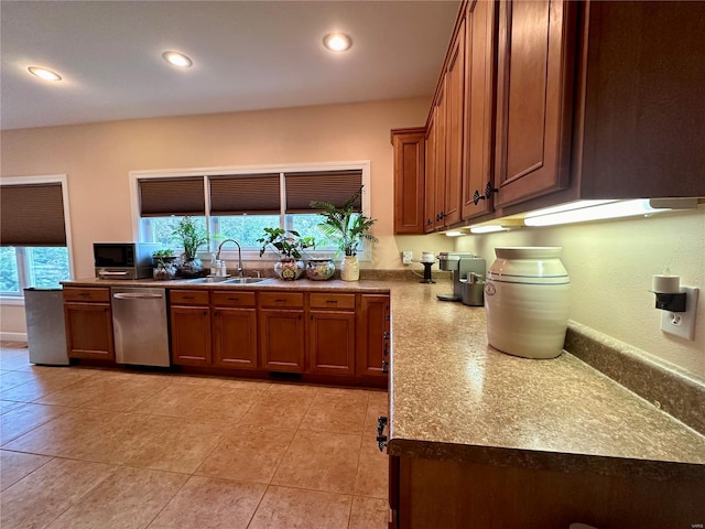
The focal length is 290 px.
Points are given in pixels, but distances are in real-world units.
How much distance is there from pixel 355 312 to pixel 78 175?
3631 mm

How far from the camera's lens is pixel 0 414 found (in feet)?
7.01

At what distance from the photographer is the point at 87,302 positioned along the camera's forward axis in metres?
2.83

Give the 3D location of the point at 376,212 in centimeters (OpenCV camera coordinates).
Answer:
(24, -53, 295)

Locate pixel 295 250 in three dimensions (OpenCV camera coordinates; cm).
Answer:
(-58, -14, 298)

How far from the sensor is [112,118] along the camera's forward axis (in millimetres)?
3199

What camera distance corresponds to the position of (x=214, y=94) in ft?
8.81

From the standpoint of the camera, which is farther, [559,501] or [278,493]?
[278,493]

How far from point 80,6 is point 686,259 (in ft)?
9.75

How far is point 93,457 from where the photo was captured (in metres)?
1.69

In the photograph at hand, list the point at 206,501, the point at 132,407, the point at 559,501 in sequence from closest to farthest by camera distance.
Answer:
1. the point at 559,501
2. the point at 206,501
3. the point at 132,407

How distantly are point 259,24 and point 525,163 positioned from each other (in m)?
2.00

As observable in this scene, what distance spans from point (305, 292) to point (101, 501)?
1.63 metres

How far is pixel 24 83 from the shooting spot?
98.0 inches

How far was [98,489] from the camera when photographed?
147cm

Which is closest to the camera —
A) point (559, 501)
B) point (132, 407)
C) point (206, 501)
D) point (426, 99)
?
point (559, 501)

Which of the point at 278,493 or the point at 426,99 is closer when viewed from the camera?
the point at 278,493

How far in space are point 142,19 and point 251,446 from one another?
2.72m

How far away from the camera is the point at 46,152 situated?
3387 millimetres

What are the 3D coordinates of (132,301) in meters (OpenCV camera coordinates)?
(-2.06, 0.35, 2.71)

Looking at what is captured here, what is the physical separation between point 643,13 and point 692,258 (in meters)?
0.48

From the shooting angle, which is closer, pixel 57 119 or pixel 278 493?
pixel 278 493

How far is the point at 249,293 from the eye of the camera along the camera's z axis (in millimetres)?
2549
